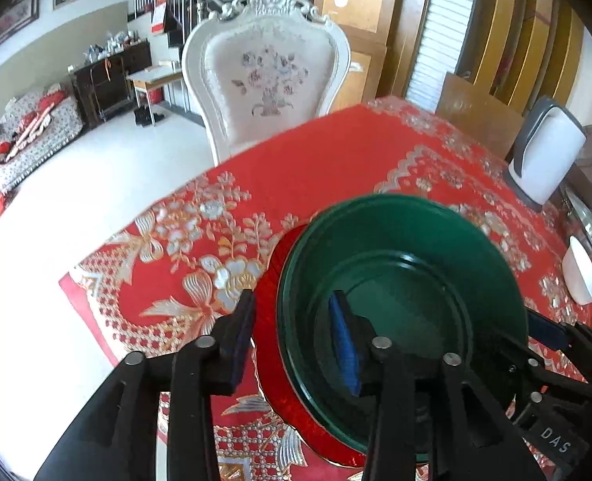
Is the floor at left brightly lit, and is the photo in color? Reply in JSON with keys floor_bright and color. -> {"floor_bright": true, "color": true}
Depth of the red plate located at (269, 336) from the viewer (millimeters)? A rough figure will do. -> 126
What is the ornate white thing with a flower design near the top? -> A chair with a padded back
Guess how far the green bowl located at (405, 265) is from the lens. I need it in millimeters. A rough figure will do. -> 183
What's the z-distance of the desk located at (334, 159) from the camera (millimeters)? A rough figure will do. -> 310
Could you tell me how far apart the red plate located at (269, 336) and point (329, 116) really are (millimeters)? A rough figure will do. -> 403
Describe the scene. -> A black robotic gripper reaches over a table covered in a red floral cloth, where a large green bowl sits on a red plate. A white and black appliance and a white bowl are at the right of the table. Behind it are an ornate white chair, a pale floor, and a sofa or bed with a patterned cover.
